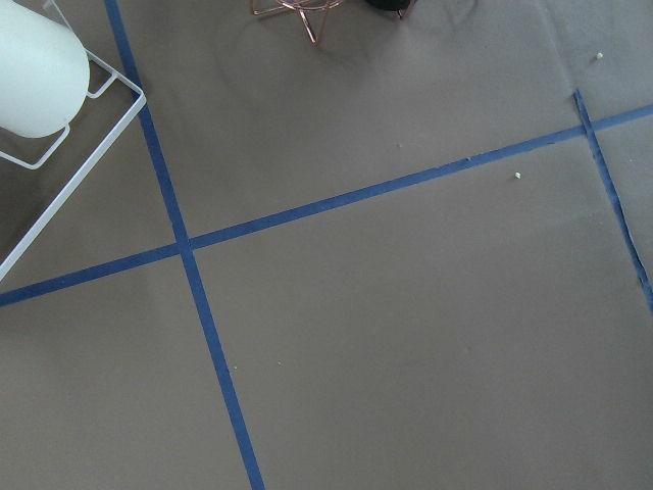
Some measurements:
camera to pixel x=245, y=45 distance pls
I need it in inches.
Around 16.6 in

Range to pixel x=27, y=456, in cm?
Around 35.7 cm

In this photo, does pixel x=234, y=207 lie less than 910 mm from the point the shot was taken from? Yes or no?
Yes

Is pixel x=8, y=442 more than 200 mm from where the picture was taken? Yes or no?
Yes

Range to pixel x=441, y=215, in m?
Around 0.434 m

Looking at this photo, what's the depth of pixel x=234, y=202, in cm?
Around 40.5 cm

